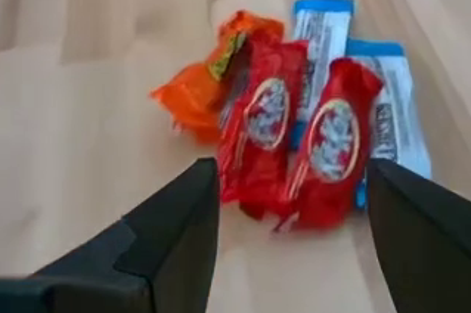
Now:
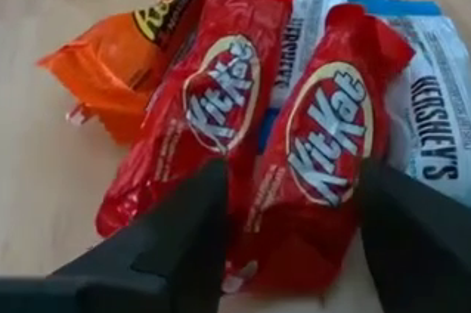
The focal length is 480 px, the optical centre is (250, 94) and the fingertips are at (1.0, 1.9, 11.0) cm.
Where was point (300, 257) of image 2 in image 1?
[319, 210]
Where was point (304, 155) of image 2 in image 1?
[319, 154]
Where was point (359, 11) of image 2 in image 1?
[350, 62]
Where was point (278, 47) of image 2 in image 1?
[300, 82]
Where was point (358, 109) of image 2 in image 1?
[349, 126]
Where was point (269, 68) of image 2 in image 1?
[295, 97]
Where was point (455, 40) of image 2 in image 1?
[407, 76]
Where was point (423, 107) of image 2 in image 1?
[380, 123]
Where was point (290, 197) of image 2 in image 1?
[312, 179]
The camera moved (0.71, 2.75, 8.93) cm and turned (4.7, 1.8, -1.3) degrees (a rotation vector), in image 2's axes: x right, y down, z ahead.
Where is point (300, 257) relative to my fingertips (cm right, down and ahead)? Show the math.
Match in image 1: (319, 210)
Lens distortion: small
Without the rotation = (319, 210) rotated by (-4.7, -1.8, 1.3) degrees = (302, 253)
Shift in y = 253 − 257 = -4 px, too small to triangulate
Depth by eye ≈ 10.2 cm
Right of the camera = (x − centre x) × depth ÷ focal length = (300 − 250) × 10.2 ÷ 480 = 1.1 cm
Down from the camera = (y − centre y) × depth ÷ focal length = (257 − 94) × 10.2 ÷ 480 = 3.5 cm
Offset = (right, down, depth) − fingertips = (1.1, 3.5, 10.2) − (1.0, 1.9, 11.0) = (0.1, 1.6, -0.8) cm
Between the fingers? maybe
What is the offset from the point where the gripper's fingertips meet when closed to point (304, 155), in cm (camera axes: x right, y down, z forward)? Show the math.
Match in image 1: (319, 154)
Lens distortion: small
Without the rotation = (319, 154) rotated by (-4.7, -1.8, 1.3) degrees = (303, 196)
Shift in y = 196 − 155 = 41 px
Pixels from centre = 196 − 94 = 102 px
Depth = (focal length × move down − pixels from centre × move ahead) ÷ shift = (480 × 2.75 − 102 × 8.93) ÷ 41 = (1320 − 910.86) ÷ 41 = 409.14 ÷ 41 = 10.0 cm
Right of the camera = (x − centre x) × depth ÷ focal length = (304 − 250) × 10.0 ÷ 480 = 1.1 cm
Down from the camera = (y − centre y) × depth ÷ focal length = (155 − 94) × 10.0 ÷ 480 = 1.3 cm
Offset = (right, down, depth) − fingertips = (1.1, 1.3, 10.0) − (1.0, 1.9, 11.0) = (0.1, -0.6, -1.0) cm
Between the fingers? yes
